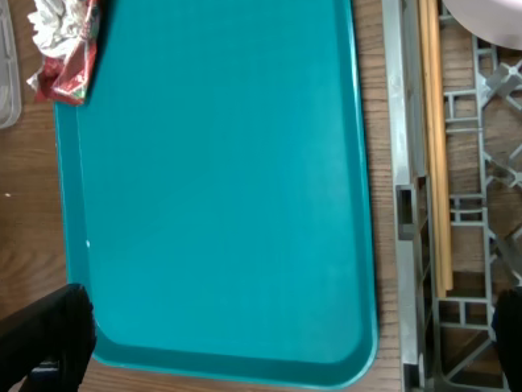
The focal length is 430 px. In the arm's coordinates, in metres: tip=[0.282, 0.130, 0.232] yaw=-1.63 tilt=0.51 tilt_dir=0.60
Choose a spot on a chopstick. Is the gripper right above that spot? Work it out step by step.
Chopstick: at (439, 174)
Spot straight below the gripper: (398, 189)
Offset right in the image ≈ 0.029 m
Offset up in the image ≈ 0.014 m
Image right, in the arm's axes = (cos(yaw), sin(yaw)) = (cos(-1.63), sin(-1.63)) = (-0.059, -0.998)
Image up, in the arm's axes = (-sin(yaw), cos(yaw)) = (0.998, -0.059)
Move = offset right × image right + offset up × image up = 0.029 × (-0.059, -0.998) + 0.014 × (0.998, -0.059) = (0.012, -0.030) m
Target = tip + move = (0.282, 0.130) + (0.012, -0.030) = (0.294, 0.100) m
Distance to move = √(0.012² + (-0.030)²) = 0.032 m
Lined up (within 0.02 m)? 0.032 ≥ 0.02, so no
